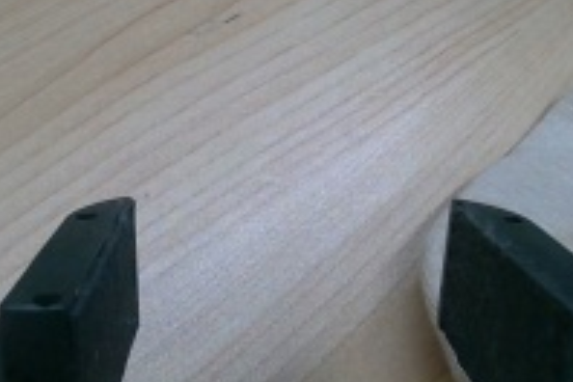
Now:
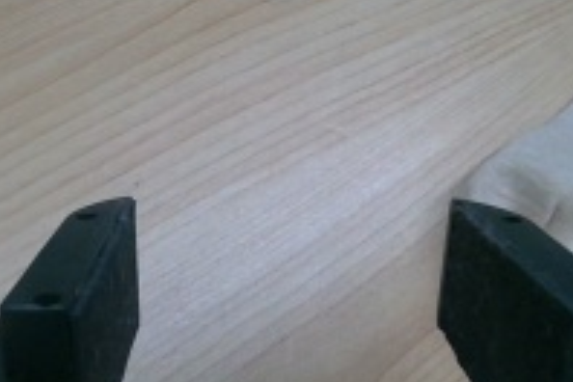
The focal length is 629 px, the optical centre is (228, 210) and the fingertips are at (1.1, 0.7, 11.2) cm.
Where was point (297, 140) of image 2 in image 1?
[232, 197]
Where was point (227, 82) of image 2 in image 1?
[149, 134]
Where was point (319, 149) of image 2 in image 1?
[258, 205]
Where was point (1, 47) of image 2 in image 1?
out of view
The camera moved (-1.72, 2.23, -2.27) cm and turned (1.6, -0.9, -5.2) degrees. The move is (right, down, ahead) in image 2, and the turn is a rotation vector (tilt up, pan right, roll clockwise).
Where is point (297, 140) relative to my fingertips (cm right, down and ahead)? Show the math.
Match in image 1: (232, 197)
Lens distortion: small
With the camera's turn undone = (232, 197) rotated by (-1.6, 0.9, 5.2) degrees = (242, 215)
Shift in y = 215 − 140 = 75 px
Pixels from centre = 215 − 210 = 5 px
Depth = (focal length × move down − pixels from centre × move ahead) / shift = (629 × 2.23 − 5 × (-2.27)) / 75 = (1402.67 − (-11.35)) / 75 = 1414.02 / 75 = 18.9 cm
Right of the camera = (x − centre x) × depth / focal length = (297 − 228) × 18.9 / 629 = 2.1 cm
Down from the camera = (y − centre y) × depth / focal length = (140 − 210) × 18.9 / 629 = -2.1 cm
Offset = (right, down, depth) − fingertips = (2.1, -2.1, 18.9) − (1.1, 0.7, 11.2) = (1.0, -2.8, 7.7) cm
Would the fingertips close on that exact spot? no
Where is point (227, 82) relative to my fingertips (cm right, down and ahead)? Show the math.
Match in image 1: (149, 134)
Lens distortion: small
With the camera's turn undone = (149, 134) rotated by (-1.6, 0.9, 5.2) degrees = (166, 146)
Shift in y = 146 − 82 = 64 px
Pixels from centre = 146 − 210 = -64 px
Depth = (focal length × move down − pixels from centre × move ahead) / shift = (629 × 2.23 − (-64) × (-2.27)) / 64 = (1402.67 − 145.28) / 64 = 1257.39 / 64 = 19.6 cm
Right of the camera = (x − centre x) × depth / focal length = (227 − 228) × 19.6 / 629 = 0.0 cm
Down from the camera = (y − centre y) × depth / focal length = (82 − 210) × 19.6 / 629 = -4.0 cm
Offset = (right, down, depth) − fingertips = (0.0, -4.0, 19.6) − (1.1, 0.7, 11.2) = (-1.1, -4.7, 8.4) cm
Would the fingertips close on that exact spot? no
